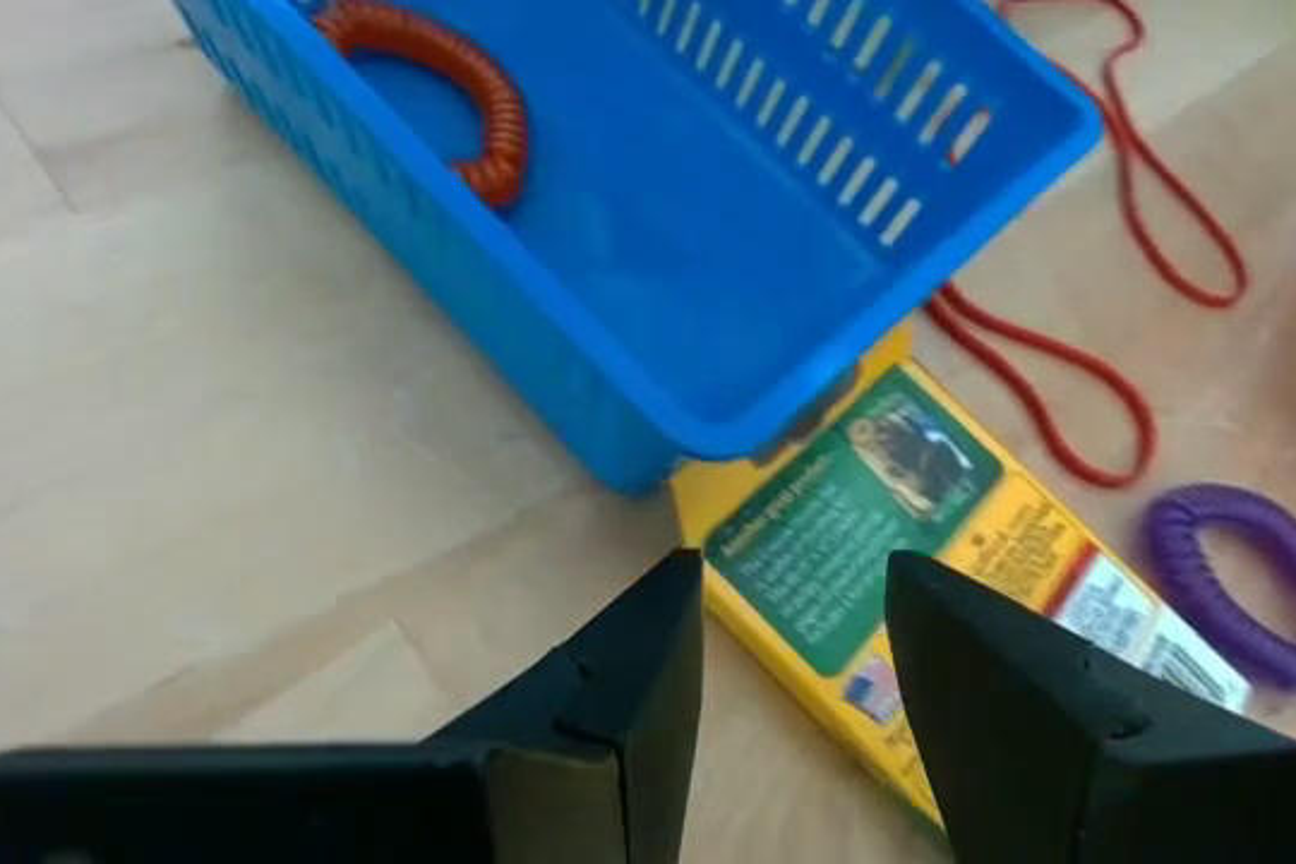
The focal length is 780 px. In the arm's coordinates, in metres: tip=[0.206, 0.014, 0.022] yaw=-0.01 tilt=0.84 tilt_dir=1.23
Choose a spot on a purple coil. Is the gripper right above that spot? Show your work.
Purple coil: pixel (1261, 572)
Spot straight below the gripper: (736, 611)
Gap right in the image ≈ 0.135 m
Gap up in the image ≈ 0.019 m
Image right, in the arm's axes = (cos(yaw), sin(yaw)) = (cos(-0.01), sin(-0.01)) = (1.000, -0.010)
Image up, in the arm's axes = (-sin(yaw), cos(yaw)) = (0.010, 1.000)
Move = gap right * image right + gap up * image up = 0.135 * (1.000, -0.010) + 0.019 * (0.010, 1.000) = (0.135, 0.018) m
Target = tip + move = (0.206, 0.014) + (0.135, 0.018) = (0.341, 0.032) m
Distance to move = sqrt(0.135^2 + 0.018^2) = 0.136 m
Lined up (within 0.02 m)? 0.136 >= 0.02, so no
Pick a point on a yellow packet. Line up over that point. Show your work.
Yellow packet: pixel (822, 534)
Spot straight below the gripper: (736, 611)
Gap right in the image ≈ 0.017 m
Gap up in the image ≈ 0.015 m
Image right, in the arm's axes = (cos(yaw), sin(yaw)) = (cos(-0.01), sin(-0.01)) = (1.000, -0.010)
Image up, in the arm's axes = (-sin(yaw), cos(yaw)) = (0.010, 1.000)
Move = gap right * image right + gap up * image up = 0.017 * (1.000, -0.010) + 0.015 * (0.010, 1.000) = (0.017, 0.015) m
Target = tip + move = (0.206, 0.014) + (0.017, 0.015) = (0.223, 0.029) m
Distance to move = sqrt(0.017^2 + 0.015^2) = 0.023 m
Lined up already (within 0.02 m)? 0.023 >= 0.02, so no
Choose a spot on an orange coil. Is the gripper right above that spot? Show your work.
Orange coil: pixel (445, 90)
Spot straight below the gripper: (736, 611)
Gap right in the image ≈ -0.063 m
Gap up in the image ≈ 0.112 m
Image right, in the arm's axes = (cos(yaw), sin(yaw)) = (cos(-0.01), sin(-0.01)) = (1.000, -0.010)
Image up, in the arm's axes = (-sin(yaw), cos(yaw)) = (0.010, 1.000)
Move = gap right * image right + gap up * image up = -0.063 * (1.000, -0.010) + 0.112 * (0.010, 1.000) = (-0.062, 0.113) m
Target = tip + move = (0.206, 0.014) + (-0.062, 0.113) = (0.144, 0.127) m
Distance to move = sqrt((-0.062)^2 + 0.113^2) = 0.129 m
Lined up (within 0.02 m)? 0.129 >= 0.02, so no
